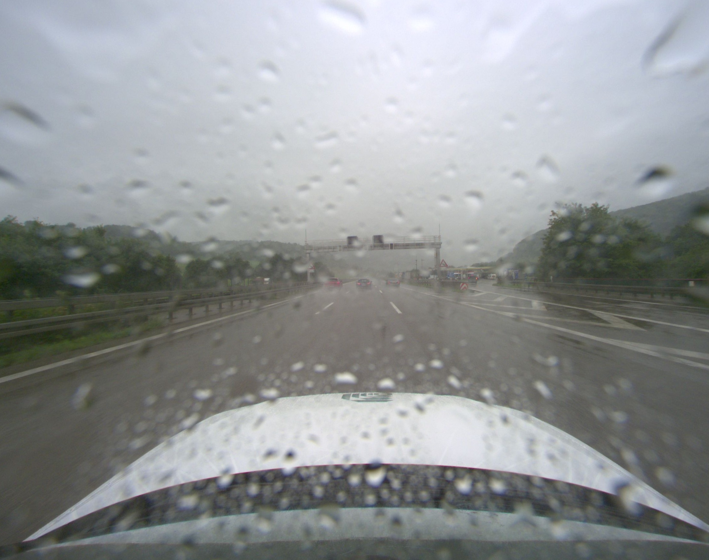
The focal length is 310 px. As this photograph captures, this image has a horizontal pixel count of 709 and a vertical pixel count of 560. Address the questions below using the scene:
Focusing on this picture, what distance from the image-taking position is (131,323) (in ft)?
32.9

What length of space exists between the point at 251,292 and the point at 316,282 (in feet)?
70.3

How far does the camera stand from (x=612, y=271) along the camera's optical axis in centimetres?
2898

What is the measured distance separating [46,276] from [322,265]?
104 feet

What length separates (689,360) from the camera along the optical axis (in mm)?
5233

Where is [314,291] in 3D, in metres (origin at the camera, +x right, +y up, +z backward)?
(-5.16, -1.54, -41.58)

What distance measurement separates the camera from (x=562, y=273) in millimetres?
33476

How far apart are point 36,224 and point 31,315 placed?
45.9m

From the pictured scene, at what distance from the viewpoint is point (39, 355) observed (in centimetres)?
674

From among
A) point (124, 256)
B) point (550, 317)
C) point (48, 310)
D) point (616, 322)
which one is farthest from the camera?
point (124, 256)

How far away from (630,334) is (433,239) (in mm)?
34275

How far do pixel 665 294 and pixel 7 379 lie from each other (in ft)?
89.1

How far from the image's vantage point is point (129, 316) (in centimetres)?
965

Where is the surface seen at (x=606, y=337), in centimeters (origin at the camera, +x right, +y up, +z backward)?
(608, -136, -731)

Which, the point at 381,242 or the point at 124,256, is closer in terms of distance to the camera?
the point at 381,242

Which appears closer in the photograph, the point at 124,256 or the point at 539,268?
the point at 539,268

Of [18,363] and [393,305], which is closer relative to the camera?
[18,363]

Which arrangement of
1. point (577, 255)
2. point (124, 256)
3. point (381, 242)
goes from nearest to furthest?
point (577, 255)
point (381, 242)
point (124, 256)

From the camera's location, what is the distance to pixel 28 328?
6.89 m

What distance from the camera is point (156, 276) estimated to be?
63.8m

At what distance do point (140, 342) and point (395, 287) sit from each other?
1433 inches

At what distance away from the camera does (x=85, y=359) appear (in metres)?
6.47

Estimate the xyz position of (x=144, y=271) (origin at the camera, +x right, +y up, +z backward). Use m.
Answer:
(-39.20, 1.60, -59.23)
